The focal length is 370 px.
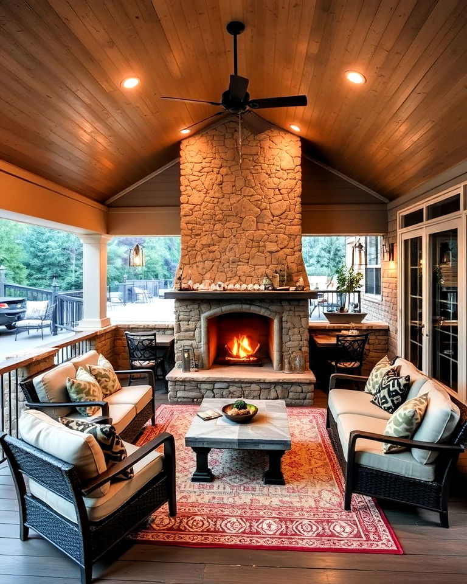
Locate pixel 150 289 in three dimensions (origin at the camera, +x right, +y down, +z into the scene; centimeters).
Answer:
(-282, -9, 1255)

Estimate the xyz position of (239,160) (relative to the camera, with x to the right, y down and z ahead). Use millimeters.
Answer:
(101, -2075, 5820)

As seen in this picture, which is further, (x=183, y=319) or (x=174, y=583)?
(x=183, y=319)

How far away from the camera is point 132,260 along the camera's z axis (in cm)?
660

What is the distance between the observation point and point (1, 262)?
13.4 meters

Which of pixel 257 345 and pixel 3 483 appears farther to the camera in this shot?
pixel 257 345

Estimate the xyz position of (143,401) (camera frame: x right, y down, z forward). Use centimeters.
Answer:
(-100, 122, 413)

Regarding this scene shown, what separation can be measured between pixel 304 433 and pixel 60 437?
2.92 m

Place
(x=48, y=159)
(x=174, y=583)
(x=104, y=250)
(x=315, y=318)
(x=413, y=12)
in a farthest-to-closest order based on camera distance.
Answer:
(x=315, y=318)
(x=104, y=250)
(x=48, y=159)
(x=413, y=12)
(x=174, y=583)

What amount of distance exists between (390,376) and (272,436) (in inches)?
55.2

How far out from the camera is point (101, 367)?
4164mm

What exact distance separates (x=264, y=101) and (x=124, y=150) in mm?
2696

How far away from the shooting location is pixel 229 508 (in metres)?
2.89

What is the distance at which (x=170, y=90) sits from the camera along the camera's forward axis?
4445 mm

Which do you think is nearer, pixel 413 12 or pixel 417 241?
pixel 413 12

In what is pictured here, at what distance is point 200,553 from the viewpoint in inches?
95.0

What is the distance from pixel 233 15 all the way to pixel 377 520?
14.4 ft

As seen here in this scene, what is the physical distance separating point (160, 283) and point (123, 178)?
6895 millimetres

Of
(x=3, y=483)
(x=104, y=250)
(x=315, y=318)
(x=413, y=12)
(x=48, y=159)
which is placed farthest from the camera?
(x=315, y=318)

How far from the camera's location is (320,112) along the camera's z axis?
478 cm

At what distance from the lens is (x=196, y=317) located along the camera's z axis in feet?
18.6

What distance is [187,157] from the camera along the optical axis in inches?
233

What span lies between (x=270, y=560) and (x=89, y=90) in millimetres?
4354
